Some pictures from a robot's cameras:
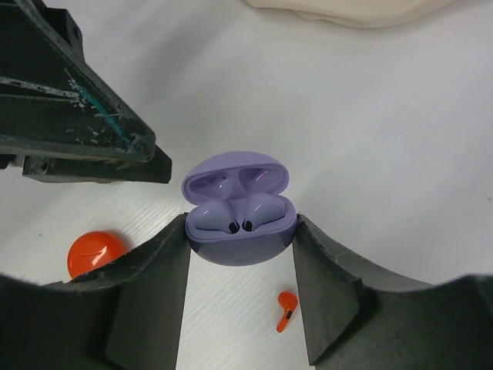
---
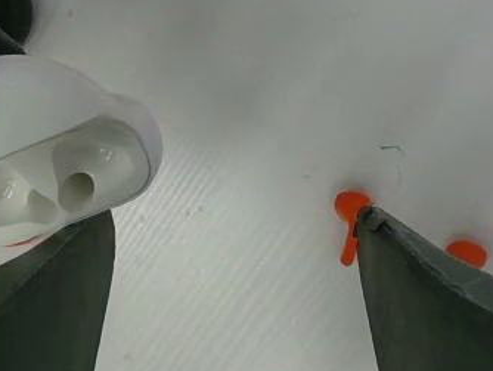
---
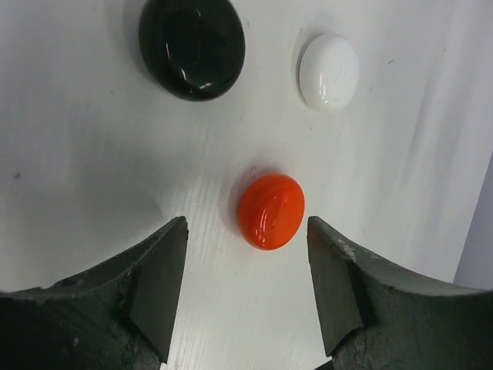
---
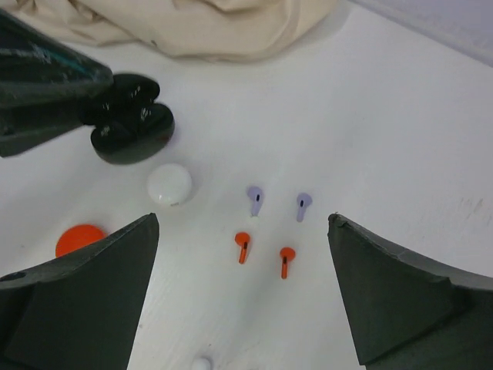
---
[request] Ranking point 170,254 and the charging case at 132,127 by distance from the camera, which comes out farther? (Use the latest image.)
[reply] point 170,254
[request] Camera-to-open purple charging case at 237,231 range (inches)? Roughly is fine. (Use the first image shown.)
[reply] around 5 inches
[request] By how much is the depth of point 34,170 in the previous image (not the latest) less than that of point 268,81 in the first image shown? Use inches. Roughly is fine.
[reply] 6 inches
